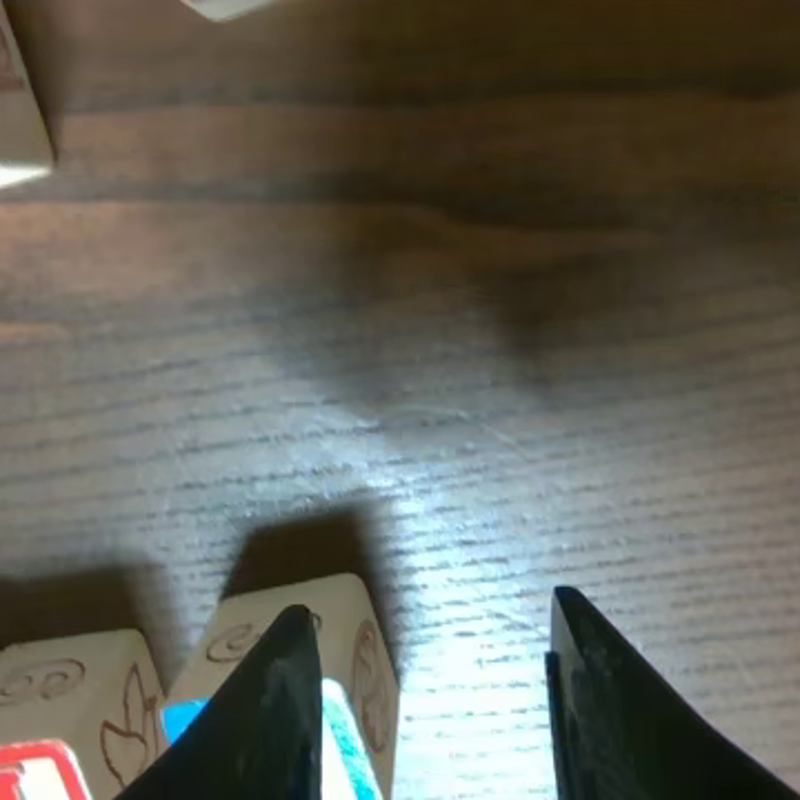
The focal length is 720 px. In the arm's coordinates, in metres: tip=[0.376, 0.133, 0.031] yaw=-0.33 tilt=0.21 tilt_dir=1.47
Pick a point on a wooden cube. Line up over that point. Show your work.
Wooden cube: at (358, 674)
Where the gripper would land: (423, 535)
Error right in the image ≈ -0.010 m
Error up in the image ≈ -0.018 m
Image right, in the arm's axes = (cos(yaw), sin(yaw)) = (cos(-0.33), sin(-0.33)) = (0.946, -0.324)
Image up, in the arm's axes = (-sin(yaw), cos(yaw)) = (0.324, 0.946)
Move = error right * image right + error up * image up = -0.010 * (0.946, -0.324) + (-0.018) * (0.324, 0.946) = (-0.015, -0.014) m
Goal = tip + move = (0.376, 0.133) + (-0.015, -0.014) = (0.361, 0.119) m
Length of the move = sqrt((-0.015)^2 + (-0.014)^2) = 0.021 m
Lined up already (within 0.02 m)? 0.021 >= 0.02, so no
